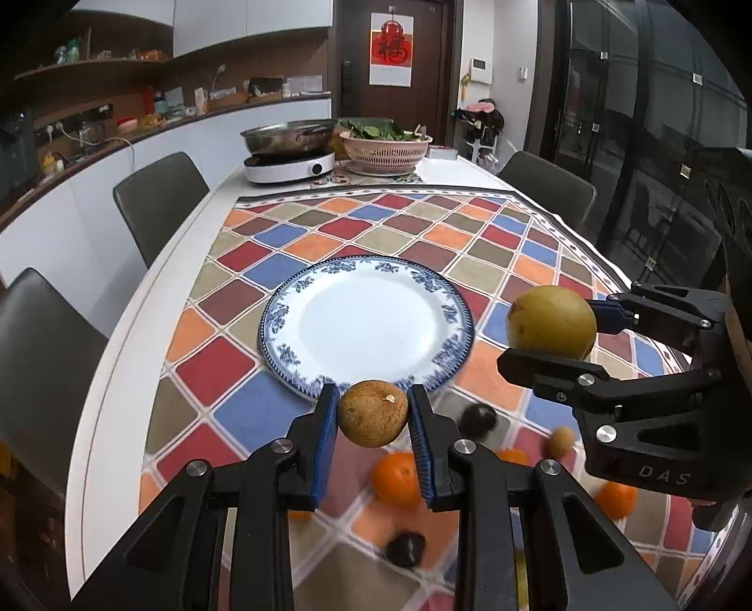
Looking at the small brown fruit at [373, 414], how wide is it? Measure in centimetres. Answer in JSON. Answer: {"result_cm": 2.6}
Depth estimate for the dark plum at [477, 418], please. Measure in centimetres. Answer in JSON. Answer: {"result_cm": 20.2}
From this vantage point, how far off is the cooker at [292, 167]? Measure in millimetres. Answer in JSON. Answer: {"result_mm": 597}
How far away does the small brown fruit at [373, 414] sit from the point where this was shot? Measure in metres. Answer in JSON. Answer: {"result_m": 0.100}
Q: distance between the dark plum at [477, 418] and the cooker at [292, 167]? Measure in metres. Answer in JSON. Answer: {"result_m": 0.647}
